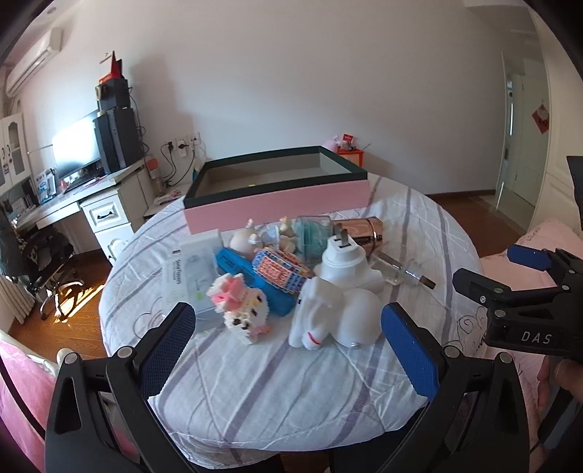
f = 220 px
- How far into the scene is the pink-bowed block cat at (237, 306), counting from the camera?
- about 160 mm
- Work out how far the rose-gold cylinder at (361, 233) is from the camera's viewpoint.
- about 227 mm
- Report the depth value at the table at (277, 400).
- about 124 mm
